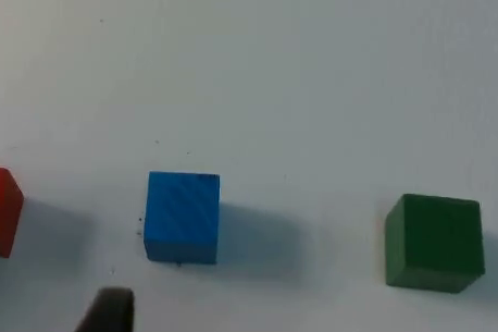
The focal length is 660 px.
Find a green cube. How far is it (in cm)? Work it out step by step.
Pixel: (433, 243)
Edge pixels: (384, 238), (482, 248)
Apparent size = √((482 − 384)² + (248 − 238)²) = 99 px
True size ≈ 6.5 cm
Distance from the camera = focal length × true size / apparent size = 660 × 6.5 / 99 = 43.3 cm
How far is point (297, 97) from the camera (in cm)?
53.6
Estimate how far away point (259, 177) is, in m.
0.505
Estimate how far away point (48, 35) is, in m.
0.579
